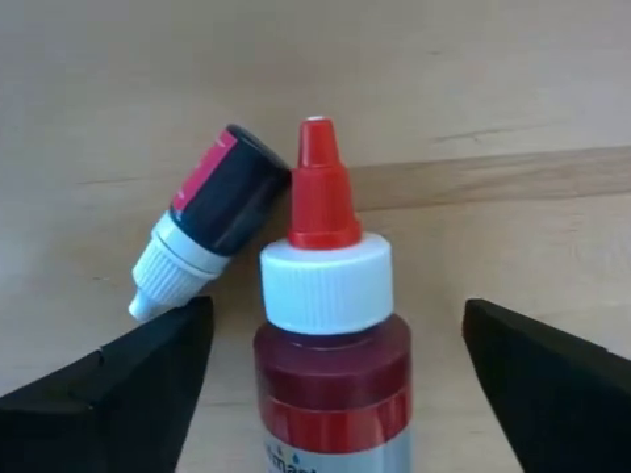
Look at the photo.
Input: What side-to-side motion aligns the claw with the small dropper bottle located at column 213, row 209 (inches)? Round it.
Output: left: 1 in
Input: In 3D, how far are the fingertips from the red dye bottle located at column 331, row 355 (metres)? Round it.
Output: ~0.03 m
